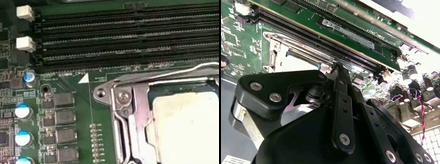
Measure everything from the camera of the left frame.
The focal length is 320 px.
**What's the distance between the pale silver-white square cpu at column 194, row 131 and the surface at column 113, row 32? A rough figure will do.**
3 inches.

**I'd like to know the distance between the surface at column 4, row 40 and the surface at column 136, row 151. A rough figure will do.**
4 inches.

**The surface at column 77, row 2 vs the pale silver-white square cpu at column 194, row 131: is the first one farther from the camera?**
Yes.

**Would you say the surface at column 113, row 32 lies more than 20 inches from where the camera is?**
No.

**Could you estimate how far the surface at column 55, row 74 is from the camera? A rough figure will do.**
8 inches.

